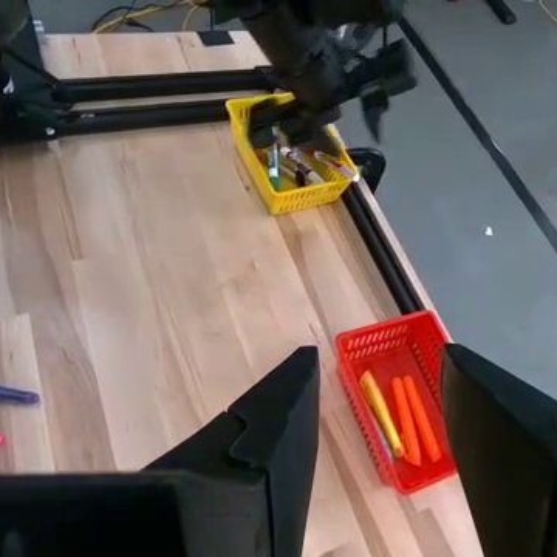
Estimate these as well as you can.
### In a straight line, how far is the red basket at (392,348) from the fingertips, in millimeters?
About 432 mm straight-line.

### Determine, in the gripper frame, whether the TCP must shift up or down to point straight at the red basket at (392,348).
The gripper should go down.

